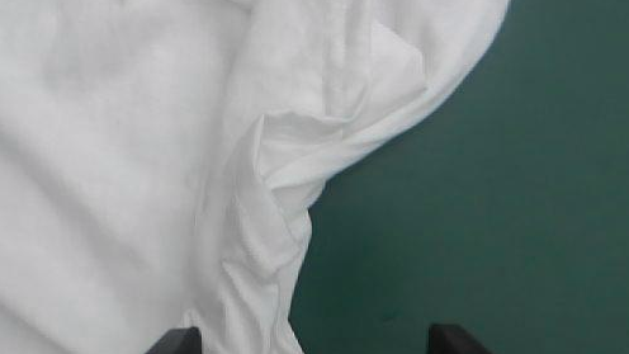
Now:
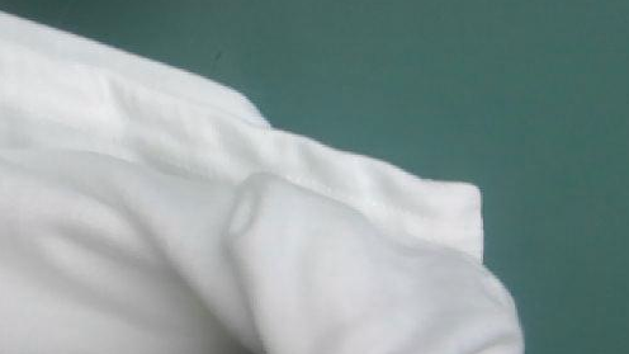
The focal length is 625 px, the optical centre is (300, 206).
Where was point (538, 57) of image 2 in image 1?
out of view
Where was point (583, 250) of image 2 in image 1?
out of view
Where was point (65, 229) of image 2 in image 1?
out of view
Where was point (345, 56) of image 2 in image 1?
out of view
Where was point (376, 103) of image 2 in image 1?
out of view
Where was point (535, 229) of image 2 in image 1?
out of view
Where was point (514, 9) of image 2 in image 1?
out of view
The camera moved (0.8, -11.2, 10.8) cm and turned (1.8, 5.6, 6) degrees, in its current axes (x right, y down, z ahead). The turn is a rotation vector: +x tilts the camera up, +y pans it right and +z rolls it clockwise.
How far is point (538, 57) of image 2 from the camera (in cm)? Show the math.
In image 1: out of view, so can't triangulate
Depth ≈ 19.4 cm
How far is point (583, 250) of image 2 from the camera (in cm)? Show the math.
In image 1: out of view, so can't triangulate
Depth ≈ 19.3 cm
